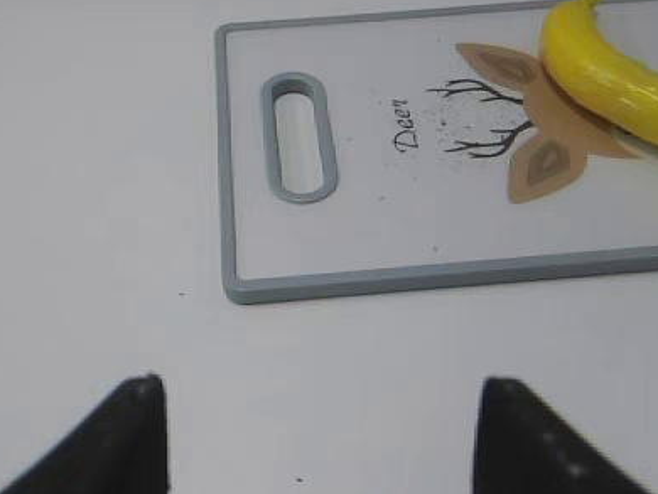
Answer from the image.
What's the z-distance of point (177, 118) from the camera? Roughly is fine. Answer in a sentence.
The range from the camera to point (177, 118) is 51 centimetres.

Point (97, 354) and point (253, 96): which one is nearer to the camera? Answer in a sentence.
When point (97, 354) and point (253, 96) are compared by distance to the camera, the closer is point (97, 354).

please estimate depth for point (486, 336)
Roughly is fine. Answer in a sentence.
The z-distance from the camera to point (486, 336) is 41 centimetres.

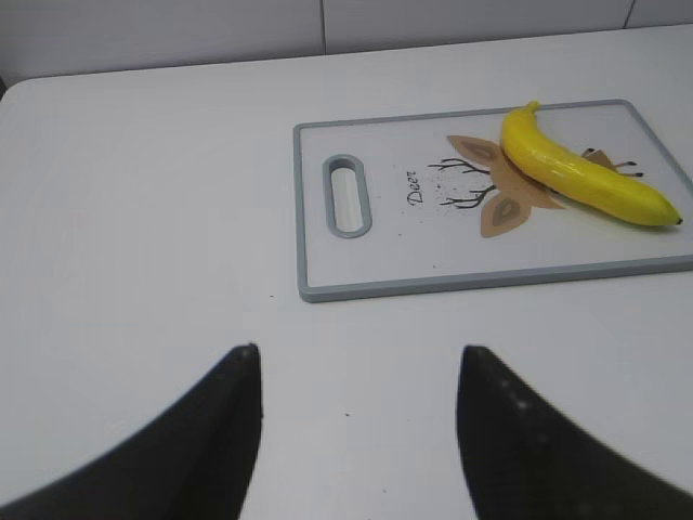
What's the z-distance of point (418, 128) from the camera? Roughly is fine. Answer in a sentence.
The range from the camera to point (418, 128) is 57 centimetres.

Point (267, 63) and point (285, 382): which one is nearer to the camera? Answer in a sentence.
When point (267, 63) and point (285, 382) are compared by distance to the camera, the closer is point (285, 382).

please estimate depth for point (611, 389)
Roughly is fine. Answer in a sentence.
The z-distance from the camera to point (611, 389) is 37 centimetres.

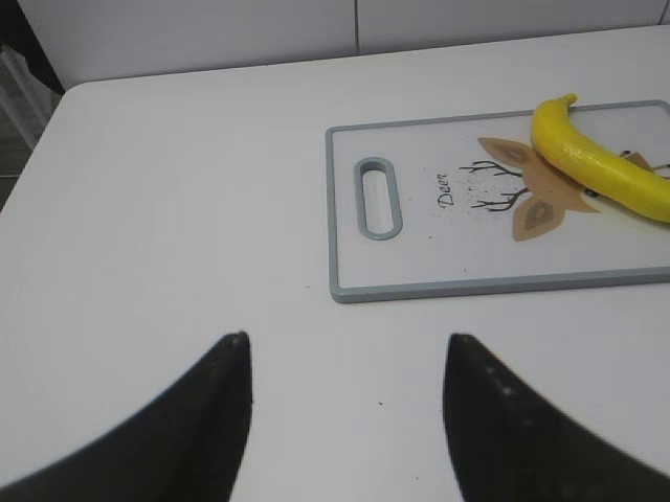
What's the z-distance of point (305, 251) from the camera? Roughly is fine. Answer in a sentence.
The range from the camera to point (305, 251) is 46 centimetres.

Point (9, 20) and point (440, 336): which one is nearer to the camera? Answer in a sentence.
When point (9, 20) and point (440, 336) are compared by distance to the camera, the closer is point (440, 336).

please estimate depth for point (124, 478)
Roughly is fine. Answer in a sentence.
The z-distance from the camera to point (124, 478) is 7 centimetres.

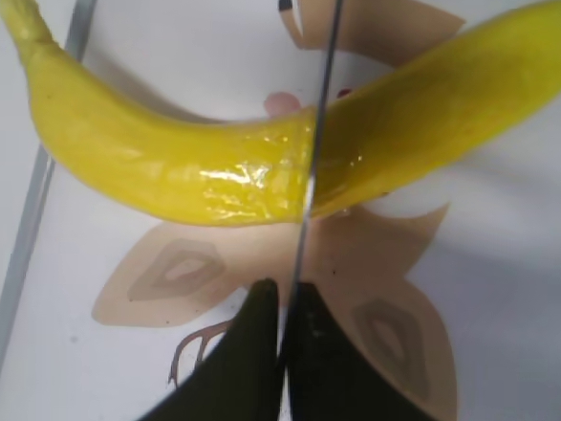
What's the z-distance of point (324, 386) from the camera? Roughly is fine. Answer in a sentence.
The range from the camera to point (324, 386) is 8 centimetres.

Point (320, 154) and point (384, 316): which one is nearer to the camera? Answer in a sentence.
When point (320, 154) and point (384, 316) are compared by distance to the camera, the closer is point (320, 154).

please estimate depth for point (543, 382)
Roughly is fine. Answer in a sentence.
The z-distance from the camera to point (543, 382) is 16 centimetres.

